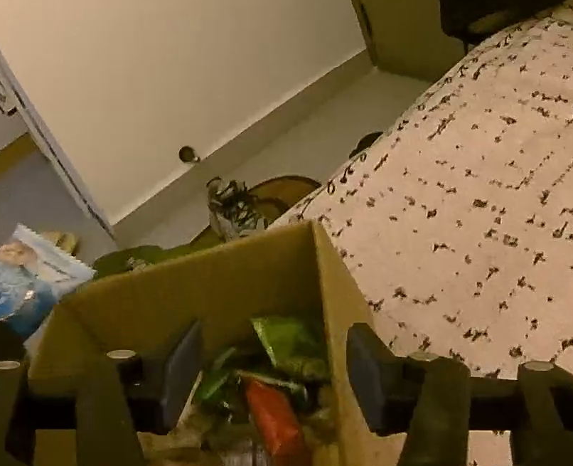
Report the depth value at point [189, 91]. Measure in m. 1.274 m.
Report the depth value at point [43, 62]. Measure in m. 1.046 m.
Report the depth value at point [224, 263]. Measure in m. 0.249 m.
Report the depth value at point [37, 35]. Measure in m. 1.014 m.
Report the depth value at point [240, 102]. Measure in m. 1.364 m.
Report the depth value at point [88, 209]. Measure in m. 1.452 m.
